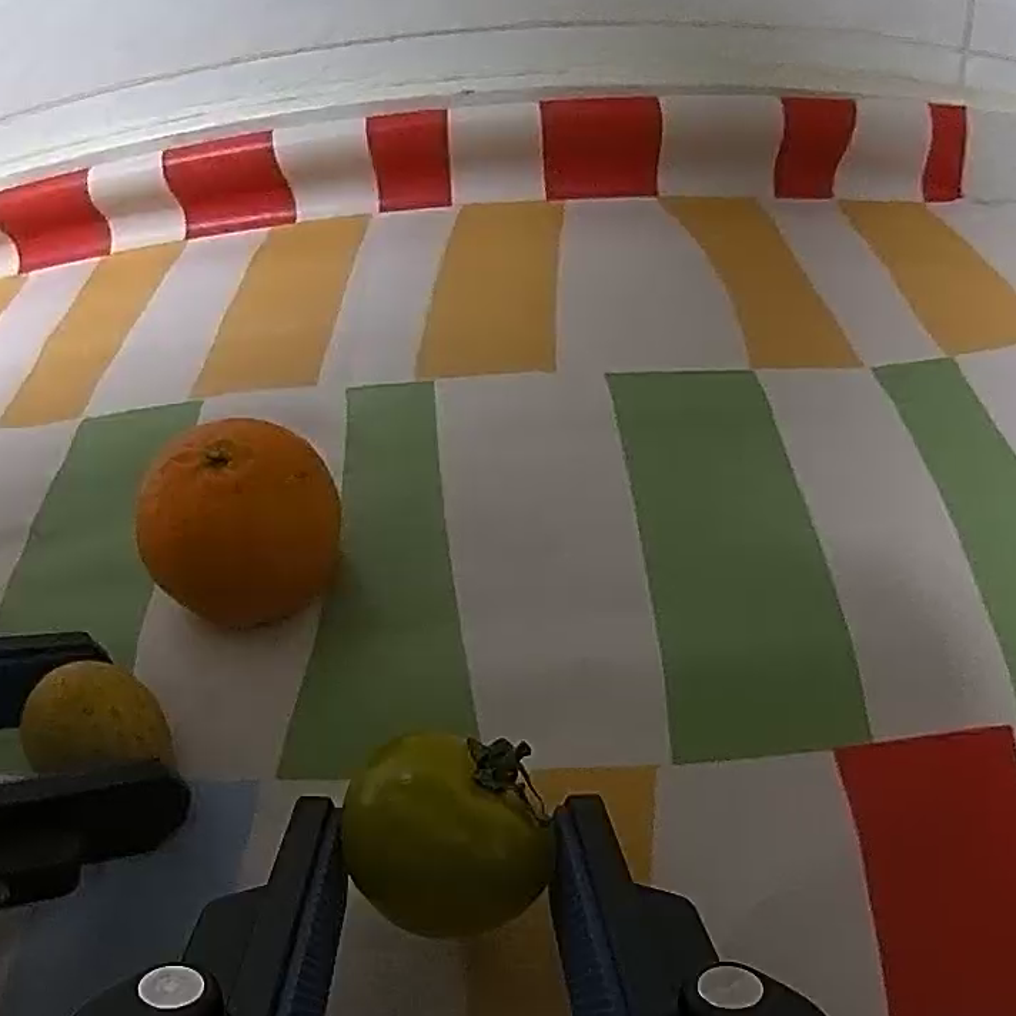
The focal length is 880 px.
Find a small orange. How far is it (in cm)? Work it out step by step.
Location: (239, 508)
Edges: (238, 418), (238, 628)
Size in the image = 628 - 418 = 210 px
Real size ≈ 4.0 cm
Distance = focal length · real size / size in the image = 880 · 4.0 / 210 = 16.8 cm
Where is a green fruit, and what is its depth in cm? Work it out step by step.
Location: (445, 836)
Edges: (341, 835), (551, 835)
Size in the image = 551 - 341 = 210 px
Real size ≈ 2.7 cm
Distance = focal length · real size / size in the image = 880 · 2.7 / 210 = 11.3 cm
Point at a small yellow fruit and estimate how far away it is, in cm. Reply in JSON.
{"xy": [89, 714], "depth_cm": 13.8}
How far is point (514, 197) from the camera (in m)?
0.291
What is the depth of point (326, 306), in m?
0.256
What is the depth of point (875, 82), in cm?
26.0
